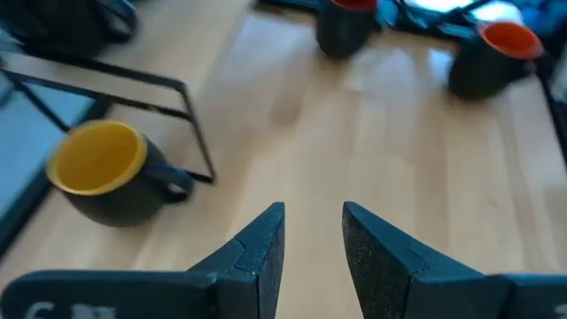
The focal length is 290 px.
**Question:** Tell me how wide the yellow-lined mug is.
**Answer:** 11.9cm wide.

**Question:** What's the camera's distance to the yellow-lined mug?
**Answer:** 33.3cm.

